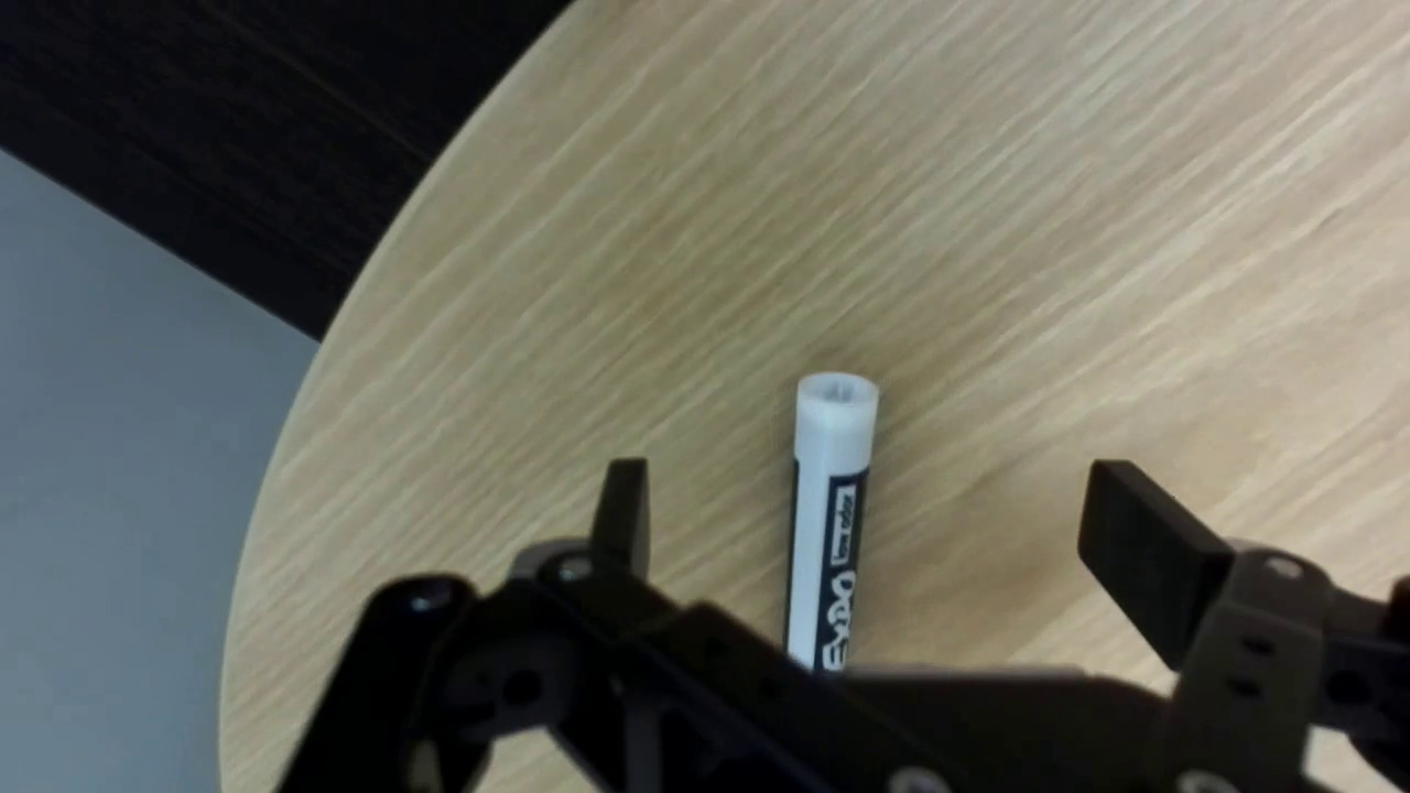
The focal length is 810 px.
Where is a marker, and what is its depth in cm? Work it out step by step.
Pixel: (834, 427)
Edge pixels: (793, 517), (861, 526)
Size in pixels = sqrt((861 - 793)^2 + (526 - 517)^2) = 69 px
True size ≈ 1.6 cm
Depth = focal length * true size / size in pixels = 810 * 1.6 / 69 = 18.8 cm
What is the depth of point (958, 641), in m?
0.23
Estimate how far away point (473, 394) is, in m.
0.20
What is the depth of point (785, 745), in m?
0.07
